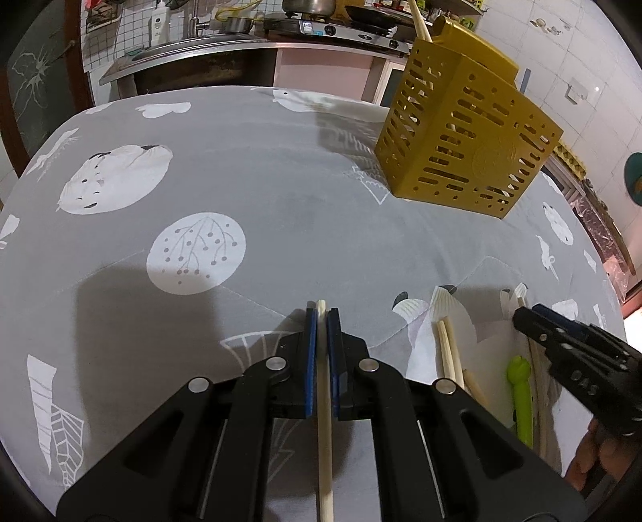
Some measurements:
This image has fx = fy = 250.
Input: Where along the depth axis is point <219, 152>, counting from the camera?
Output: 18cm from the camera.
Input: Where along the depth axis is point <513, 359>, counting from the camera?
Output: 12cm from the camera.
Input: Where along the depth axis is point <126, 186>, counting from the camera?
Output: 15cm from the camera.
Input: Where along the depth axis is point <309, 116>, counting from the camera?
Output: 24cm from the camera.
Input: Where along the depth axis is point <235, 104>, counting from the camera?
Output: 24cm from the camera.
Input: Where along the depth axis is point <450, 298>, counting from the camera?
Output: 15cm from the camera.
